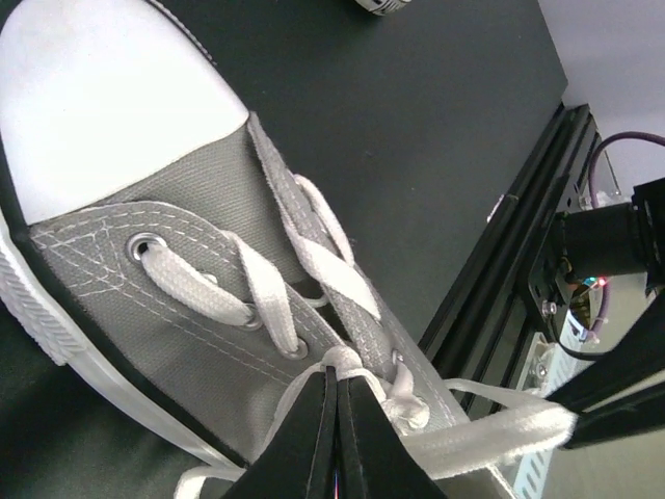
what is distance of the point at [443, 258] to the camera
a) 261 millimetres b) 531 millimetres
a
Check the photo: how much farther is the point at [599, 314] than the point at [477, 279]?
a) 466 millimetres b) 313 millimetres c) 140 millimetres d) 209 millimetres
c
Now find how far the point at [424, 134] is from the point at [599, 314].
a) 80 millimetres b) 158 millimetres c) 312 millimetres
c
